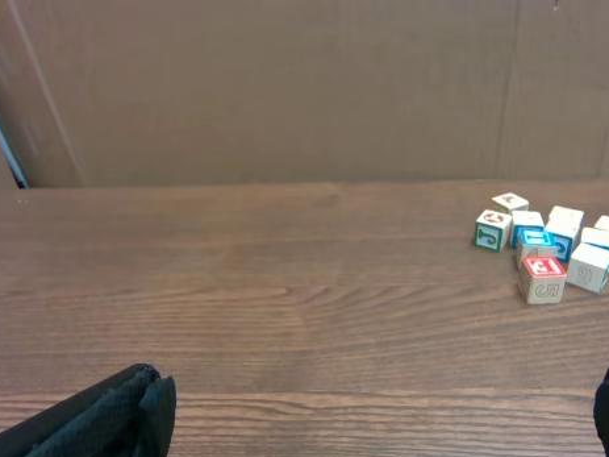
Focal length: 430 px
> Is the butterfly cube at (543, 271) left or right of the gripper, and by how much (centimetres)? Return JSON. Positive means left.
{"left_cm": -14.5}
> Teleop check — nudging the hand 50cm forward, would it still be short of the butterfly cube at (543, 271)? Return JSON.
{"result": false}
